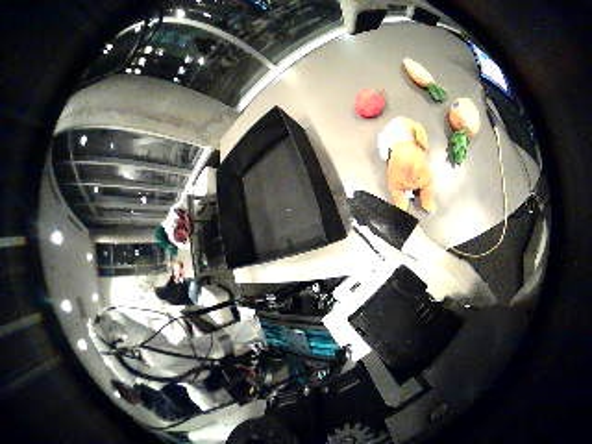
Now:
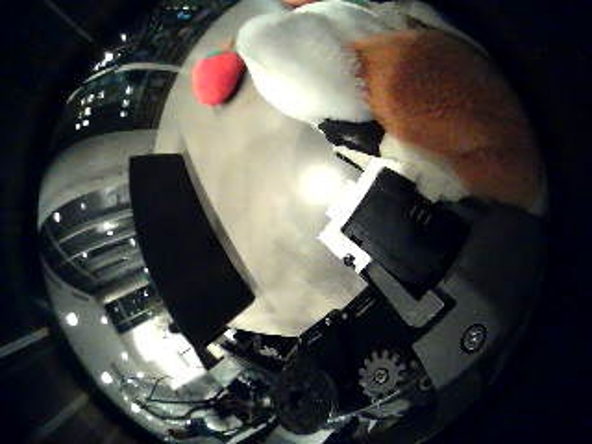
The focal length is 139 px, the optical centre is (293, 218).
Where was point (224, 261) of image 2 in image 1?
[334, 204]
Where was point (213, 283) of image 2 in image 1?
[333, 211]
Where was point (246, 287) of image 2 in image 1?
[344, 226]
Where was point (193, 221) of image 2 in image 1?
[320, 171]
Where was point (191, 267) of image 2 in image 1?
[325, 194]
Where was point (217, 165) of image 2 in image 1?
[352, 147]
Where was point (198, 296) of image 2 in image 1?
[329, 212]
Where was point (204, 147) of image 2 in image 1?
[339, 133]
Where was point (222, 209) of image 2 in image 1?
[347, 172]
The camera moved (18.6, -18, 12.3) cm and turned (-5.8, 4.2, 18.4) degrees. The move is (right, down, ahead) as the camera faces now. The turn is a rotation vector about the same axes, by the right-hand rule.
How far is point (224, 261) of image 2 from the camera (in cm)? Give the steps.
In image 1: (334, 204)
Lens distortion: too large to triangulate
Depth by eye ≈ 23.3 cm
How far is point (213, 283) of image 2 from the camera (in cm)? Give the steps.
In image 1: (333, 211)
Lens distortion: too large to triangulate
Depth by eye ≈ 19.6 cm
